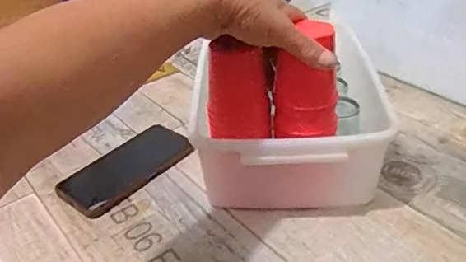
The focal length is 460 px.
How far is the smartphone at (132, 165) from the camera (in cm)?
56.8
